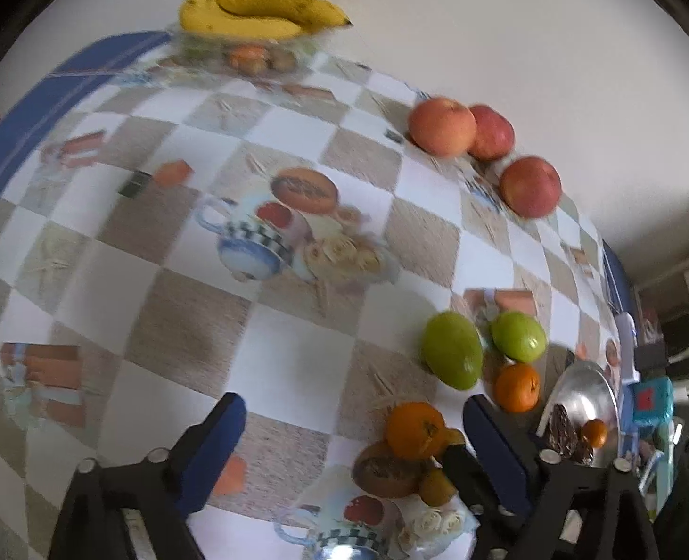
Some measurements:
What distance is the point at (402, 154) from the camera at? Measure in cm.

26.5

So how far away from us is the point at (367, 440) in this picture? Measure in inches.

6.2

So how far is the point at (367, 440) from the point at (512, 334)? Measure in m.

0.133

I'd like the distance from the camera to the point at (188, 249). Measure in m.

0.170

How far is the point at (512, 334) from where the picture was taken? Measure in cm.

19.1

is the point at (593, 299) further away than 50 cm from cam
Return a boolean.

False

